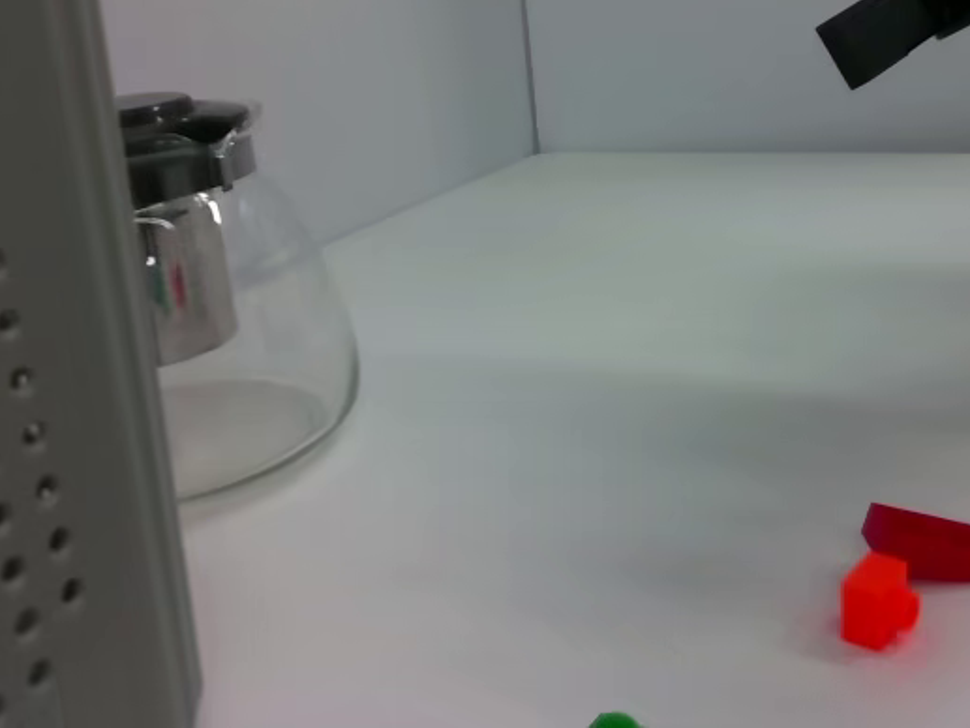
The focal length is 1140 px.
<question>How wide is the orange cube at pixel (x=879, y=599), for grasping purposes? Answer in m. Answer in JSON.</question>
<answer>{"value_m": 0.018}</answer>
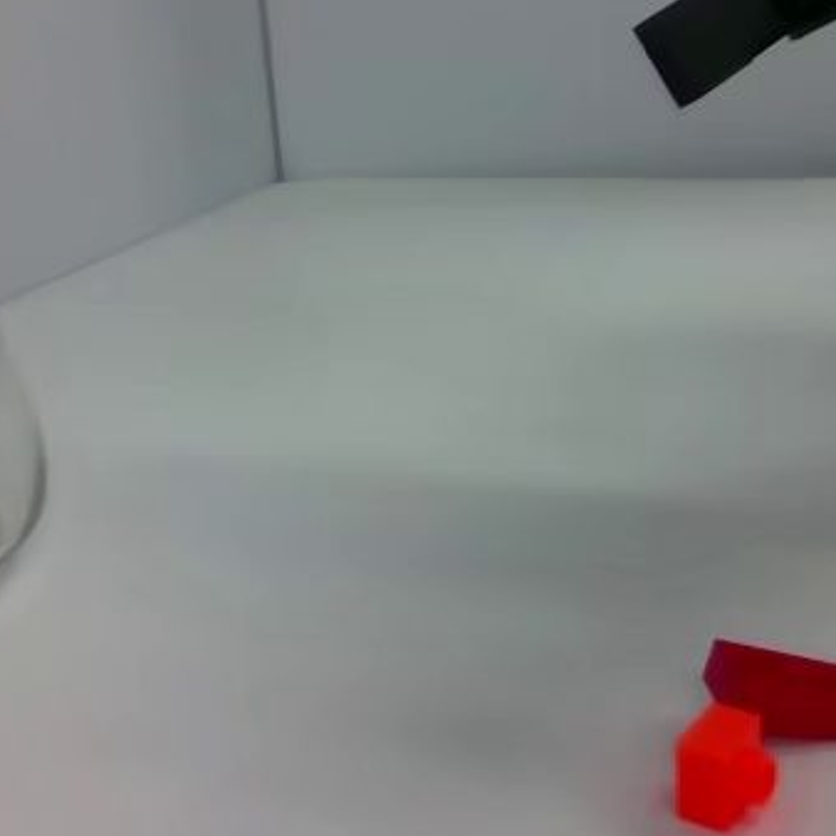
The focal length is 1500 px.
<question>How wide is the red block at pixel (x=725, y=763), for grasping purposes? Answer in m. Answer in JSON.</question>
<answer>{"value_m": 0.018}</answer>
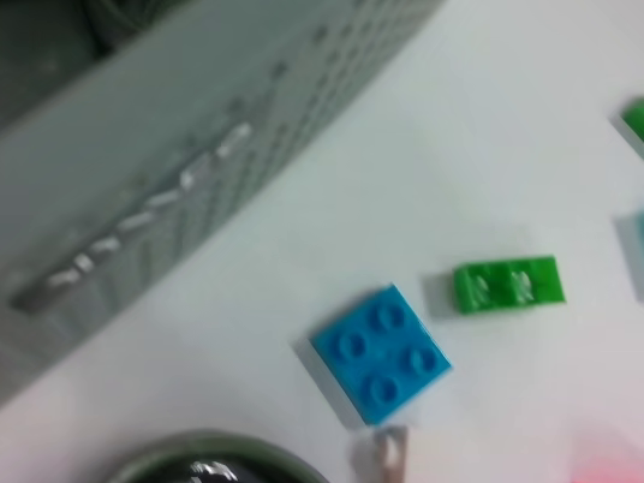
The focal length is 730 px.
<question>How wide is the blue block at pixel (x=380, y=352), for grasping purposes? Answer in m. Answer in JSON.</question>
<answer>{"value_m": 0.032}</answer>
